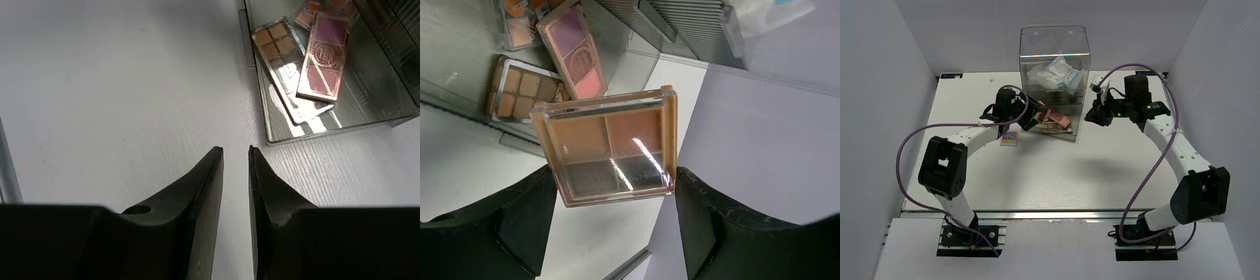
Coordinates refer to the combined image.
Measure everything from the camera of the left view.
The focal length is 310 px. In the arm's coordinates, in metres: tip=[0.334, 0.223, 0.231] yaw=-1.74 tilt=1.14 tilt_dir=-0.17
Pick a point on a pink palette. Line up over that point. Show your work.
Pink palette: at (323, 57)
Where the gripper would land: (242, 180)
Gap right in the image ~ 0.093 m
Gap up in the image ~ 0.141 m
Image right, in the arm's axes = (cos(yaw), sin(yaw)) = (cos(-1.74), sin(-1.74)) = (-0.168, -0.986)
Image up, in the arm's axes = (-sin(yaw), cos(yaw)) = (0.986, -0.168)
Move = gap right * image right + gap up * image up = 0.093 * (-0.168, -0.986) + 0.141 * (0.986, -0.168) = (0.123, -0.115) m
New position = tip + move = (0.334, 0.223) + (0.123, -0.115) = (0.457, 0.108) m
Length of the move = sqrt(0.123**2 + (-0.115)**2) = 0.168 m
Lined up already (within 0.02 m)? 0.168 >= 0.02, so no
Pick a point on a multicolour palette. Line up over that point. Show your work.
Multicolour palette: at (327, 4)
Where the gripper would land: (242, 180)
Gap right in the image ~ 0.104 m
Gap up in the image ~ 0.218 m
Image right, in the arm's axes = (cos(yaw), sin(yaw)) = (cos(-1.74), sin(-1.74)) = (-0.168, -0.986)
Image up, in the arm's axes = (-sin(yaw), cos(yaw)) = (0.986, -0.168)
Move = gap right * image right + gap up * image up = 0.104 * (-0.168, -0.986) + 0.218 * (0.986, -0.168) = (0.197, -0.139) m
New position = tip + move = (0.334, 0.223) + (0.197, -0.139) = (0.531, 0.084) m
Length of the move = sqrt(0.197**2 + (-0.139)**2) = 0.241 m
Lined up already (within 0.02 m)? 0.241 >= 0.02, so no
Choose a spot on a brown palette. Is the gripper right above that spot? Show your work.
Brown palette: at (279, 45)
Where the gripper would land: (242, 180)
Gap right in the image ~ 0.043 m
Gap up in the image ~ 0.164 m
Image right, in the arm's axes = (cos(yaw), sin(yaw)) = (cos(-1.74), sin(-1.74)) = (-0.168, -0.986)
Image up, in the arm's axes = (-sin(yaw), cos(yaw)) = (0.986, -0.168)
Move = gap right * image right + gap up * image up = 0.043 * (-0.168, -0.986) + 0.164 * (0.986, -0.168) = (0.154, -0.070) m
New position = tip + move = (0.334, 0.223) + (0.154, -0.070) = (0.488, 0.153) m
Length of the move = sqrt(0.154**2 + (-0.070)**2) = 0.169 m
Lined up (within 0.02 m)? 0.169 >= 0.02, so no
